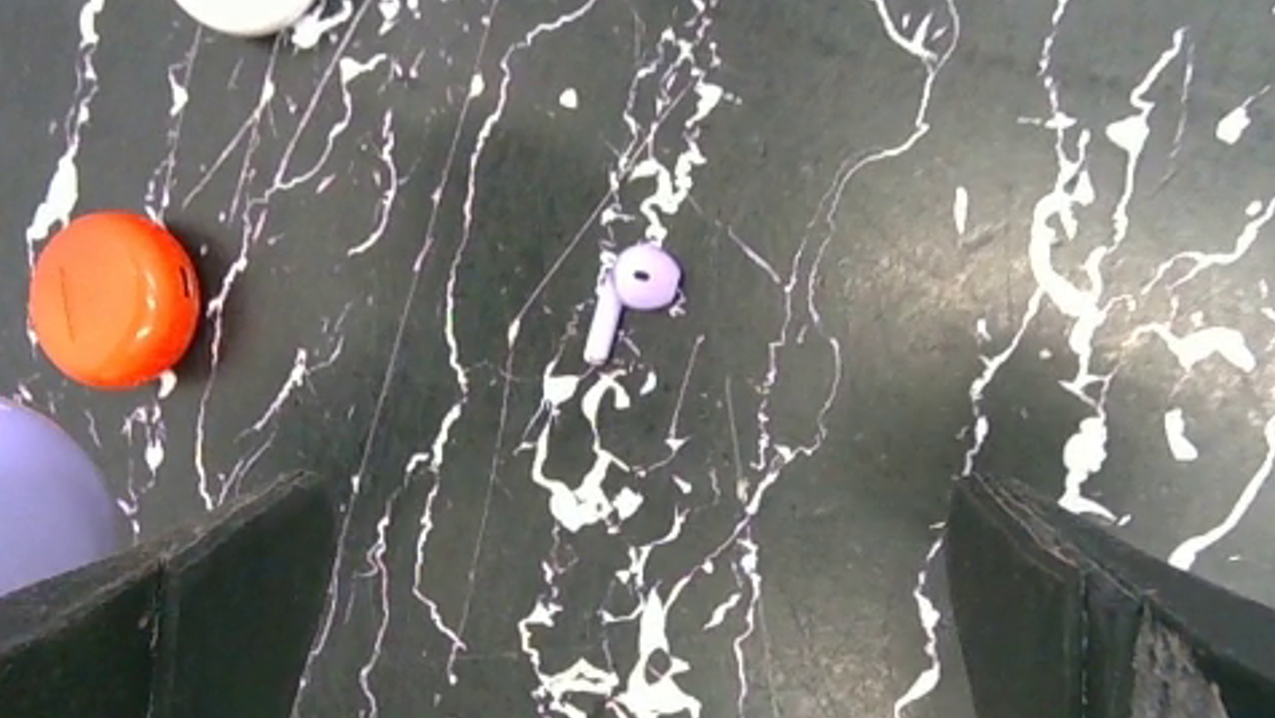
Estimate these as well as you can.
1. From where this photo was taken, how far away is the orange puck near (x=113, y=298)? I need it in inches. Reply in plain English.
The depth is 11.3 inches.
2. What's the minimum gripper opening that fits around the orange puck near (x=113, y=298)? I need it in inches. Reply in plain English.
About 1.9 inches.
